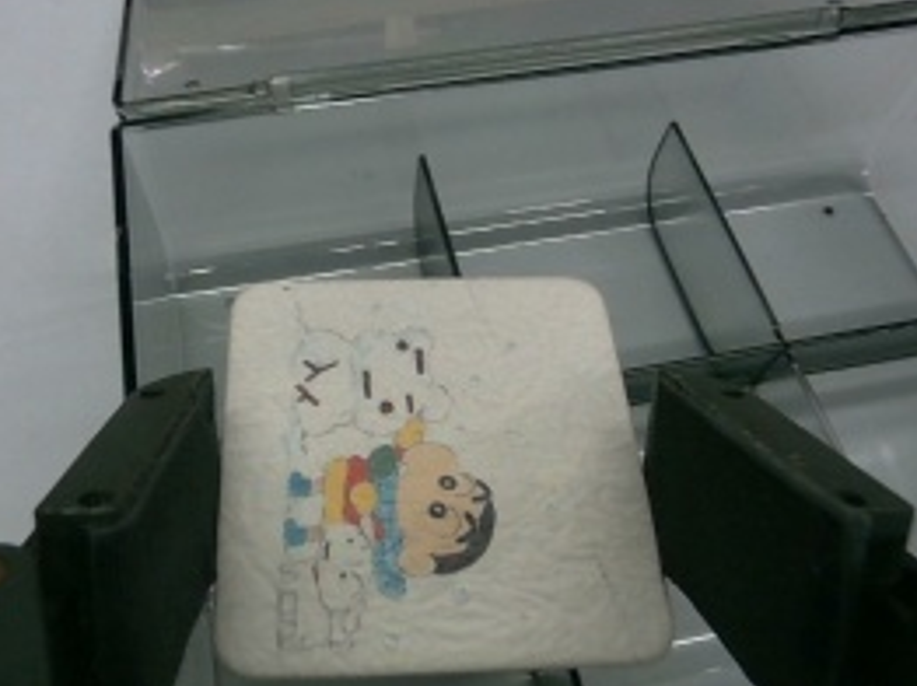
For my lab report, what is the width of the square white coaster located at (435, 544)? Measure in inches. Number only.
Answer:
2.0
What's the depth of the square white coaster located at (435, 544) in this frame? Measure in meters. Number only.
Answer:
0.090
